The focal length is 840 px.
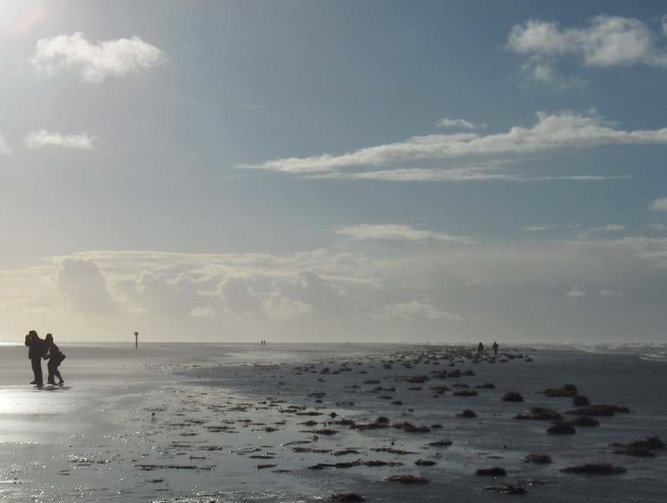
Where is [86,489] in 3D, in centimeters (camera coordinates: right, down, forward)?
(-396, 383, 1293)

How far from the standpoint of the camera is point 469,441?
2013 cm

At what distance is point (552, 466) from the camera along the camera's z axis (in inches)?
649

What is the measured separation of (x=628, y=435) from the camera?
2147 centimetres

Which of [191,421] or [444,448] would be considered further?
[191,421]

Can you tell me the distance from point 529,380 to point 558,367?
1564 centimetres

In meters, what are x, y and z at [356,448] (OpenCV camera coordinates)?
(0.49, 4.42, 18.57)

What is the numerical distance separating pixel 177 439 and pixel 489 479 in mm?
7817

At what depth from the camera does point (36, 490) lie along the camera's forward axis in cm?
1270

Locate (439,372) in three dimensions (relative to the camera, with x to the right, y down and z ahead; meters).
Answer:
(6.46, 7.52, 51.97)

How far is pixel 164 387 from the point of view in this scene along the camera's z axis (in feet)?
120

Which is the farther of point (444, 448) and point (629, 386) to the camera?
point (629, 386)

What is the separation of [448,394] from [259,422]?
43.4 feet

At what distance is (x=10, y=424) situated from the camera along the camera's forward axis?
850 inches

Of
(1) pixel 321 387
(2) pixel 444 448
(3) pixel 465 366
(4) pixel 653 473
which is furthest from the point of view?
(3) pixel 465 366

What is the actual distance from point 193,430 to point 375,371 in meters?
34.1

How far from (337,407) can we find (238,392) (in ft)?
25.2

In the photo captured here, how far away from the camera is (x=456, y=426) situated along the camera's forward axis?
76.1ft

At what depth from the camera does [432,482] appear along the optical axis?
14415 millimetres

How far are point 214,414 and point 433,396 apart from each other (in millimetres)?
11463

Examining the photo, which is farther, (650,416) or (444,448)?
(650,416)

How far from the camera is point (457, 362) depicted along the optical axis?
6861cm

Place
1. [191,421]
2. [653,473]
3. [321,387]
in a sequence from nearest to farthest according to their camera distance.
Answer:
1. [653,473]
2. [191,421]
3. [321,387]
